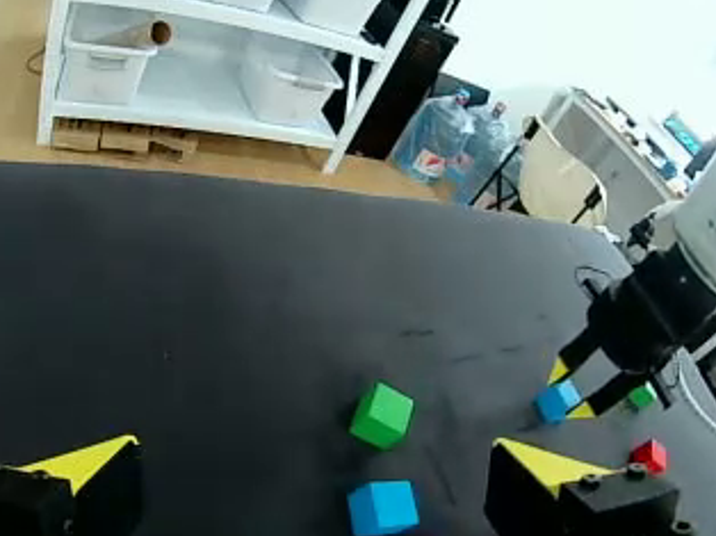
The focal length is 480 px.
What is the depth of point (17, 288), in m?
0.280
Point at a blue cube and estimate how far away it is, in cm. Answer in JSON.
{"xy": [379, 509], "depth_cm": 25.5}
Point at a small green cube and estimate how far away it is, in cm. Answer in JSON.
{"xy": [379, 420], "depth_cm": 30.1}
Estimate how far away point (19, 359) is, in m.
0.252
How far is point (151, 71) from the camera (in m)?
1.592
